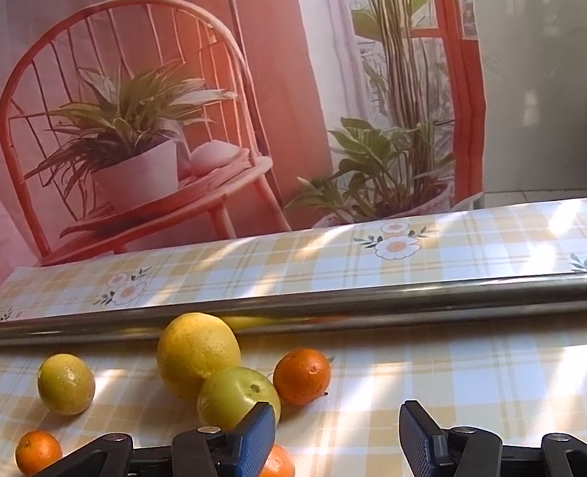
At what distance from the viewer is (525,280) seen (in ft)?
0.81

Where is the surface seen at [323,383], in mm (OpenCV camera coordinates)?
(17, 82, 234)

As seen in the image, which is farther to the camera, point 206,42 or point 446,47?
point 446,47

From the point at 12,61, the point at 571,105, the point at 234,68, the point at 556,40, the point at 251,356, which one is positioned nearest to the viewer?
the point at 251,356

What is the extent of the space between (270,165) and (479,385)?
592 mm

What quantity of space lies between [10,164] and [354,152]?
23.81 inches

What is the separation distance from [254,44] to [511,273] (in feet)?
1.76

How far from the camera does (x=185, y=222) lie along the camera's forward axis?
71.2 cm

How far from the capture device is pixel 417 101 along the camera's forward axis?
79.7 centimetres

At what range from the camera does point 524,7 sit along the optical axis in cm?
98.5

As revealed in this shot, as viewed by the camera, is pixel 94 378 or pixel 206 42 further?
pixel 206 42

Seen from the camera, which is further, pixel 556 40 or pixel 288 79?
pixel 556 40

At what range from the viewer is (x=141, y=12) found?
552 millimetres

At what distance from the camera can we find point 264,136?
2.388 feet

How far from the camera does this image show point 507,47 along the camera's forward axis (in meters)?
1.06

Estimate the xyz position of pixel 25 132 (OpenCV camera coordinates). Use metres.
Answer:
(-0.409, -0.177, 0.553)

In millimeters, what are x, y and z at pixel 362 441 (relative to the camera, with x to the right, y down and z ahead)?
(37, 110, 214)

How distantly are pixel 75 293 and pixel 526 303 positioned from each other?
18.01 inches

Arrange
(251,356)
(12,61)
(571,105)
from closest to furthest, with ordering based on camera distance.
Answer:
(251,356) < (12,61) < (571,105)

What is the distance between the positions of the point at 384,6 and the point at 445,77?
19.8 centimetres

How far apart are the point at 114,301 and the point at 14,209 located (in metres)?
0.34

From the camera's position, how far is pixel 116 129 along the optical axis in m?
0.61

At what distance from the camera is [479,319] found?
0.837 ft
